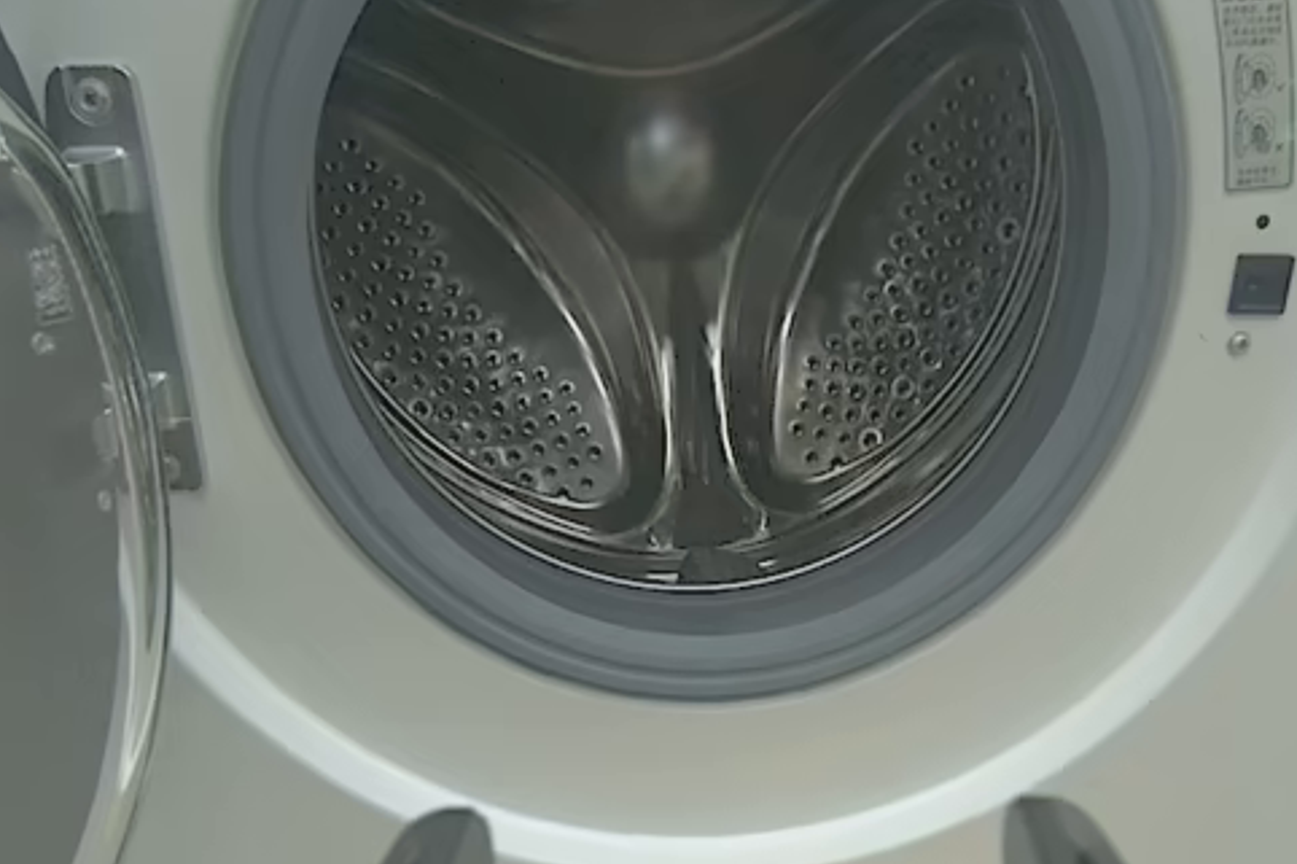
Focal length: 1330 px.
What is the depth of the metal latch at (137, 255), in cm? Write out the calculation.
Actual span ≈ 13.1 cm
Edges: (76, 65), (204, 462)
Span in pixels = √((204 - 76)² + (462 - 65)²) = 417 px
Depth = focal length · actual span / span in pixels = 1330 · 13.1 / 417 = 41.8 cm
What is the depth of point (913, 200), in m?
0.483
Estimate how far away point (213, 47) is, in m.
0.407
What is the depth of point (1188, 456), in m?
0.493
